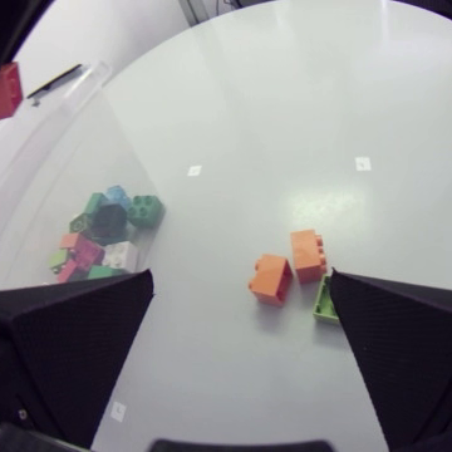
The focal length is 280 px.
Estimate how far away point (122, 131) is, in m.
0.24
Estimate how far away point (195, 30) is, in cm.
74.7
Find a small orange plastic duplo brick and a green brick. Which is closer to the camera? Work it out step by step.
Small orange plastic duplo brick: at (306, 242), depth ≈ 20.7 cm
Green brick: at (145, 212), depth ≈ 28.3 cm
Comparison: 20.7 < 28.3
Closer: small orange plastic duplo brick
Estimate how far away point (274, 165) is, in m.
0.31
